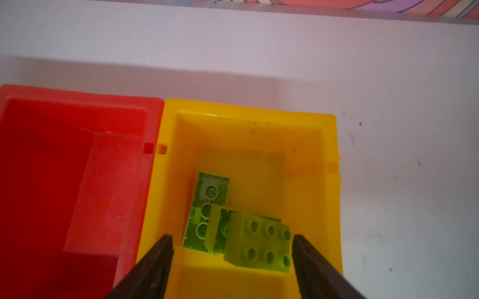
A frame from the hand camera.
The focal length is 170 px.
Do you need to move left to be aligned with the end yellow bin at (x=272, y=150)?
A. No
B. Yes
A. No
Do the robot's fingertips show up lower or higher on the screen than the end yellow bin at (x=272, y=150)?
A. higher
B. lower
B. lower
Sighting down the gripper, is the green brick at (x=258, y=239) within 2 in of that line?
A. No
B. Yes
B. Yes
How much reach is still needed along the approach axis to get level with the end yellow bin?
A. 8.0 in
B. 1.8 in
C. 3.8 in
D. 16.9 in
C. 3.8 in
